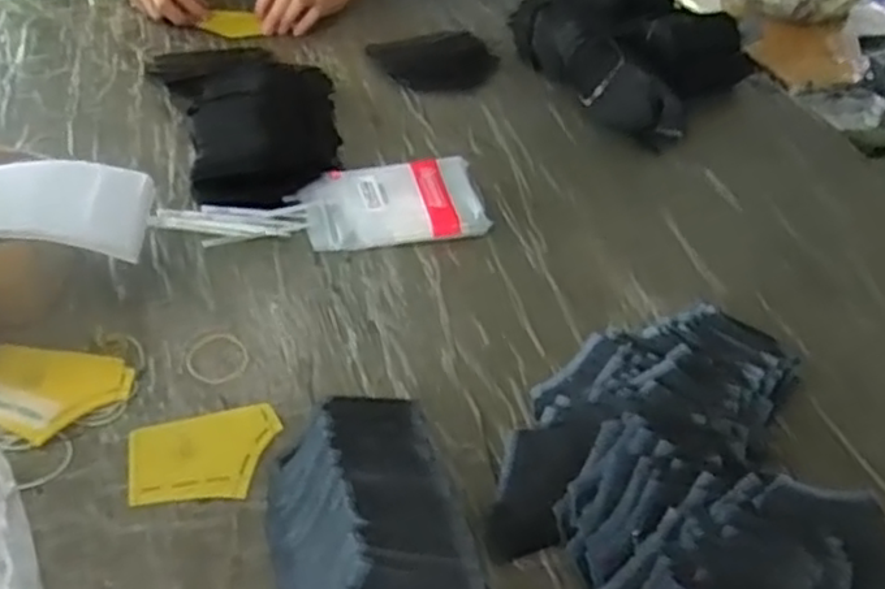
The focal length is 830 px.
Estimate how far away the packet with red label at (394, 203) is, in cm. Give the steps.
Endpoints: (305, 215), (479, 194)
Physical size ≈ 16.9 cm
Apparent size = √((479 - 305)² + (215 - 194)²) = 175 px
Distance from the camera = focal length · physical size / apparent size = 830 · 16.9 / 175 = 80.2 cm
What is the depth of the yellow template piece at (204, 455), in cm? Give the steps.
Endpoints: (127, 439), (283, 429)
Physical size ≈ 10.9 cm
Apparent size = √((283 - 127)² + (439 - 429)²) = 156 px
Distance from the camera = focal length · physical size / apparent size = 830 · 10.9 / 156 = 58.0 cm
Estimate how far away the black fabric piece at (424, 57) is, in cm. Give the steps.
Endpoints: (368, 57), (499, 57)
Physical size ≈ 16.3 cm
Apparent size = 499 - 368 = 131 px
Distance from the camera = focal length · physical size / apparent size = 830 · 16.3 / 131 = 103.3 cm
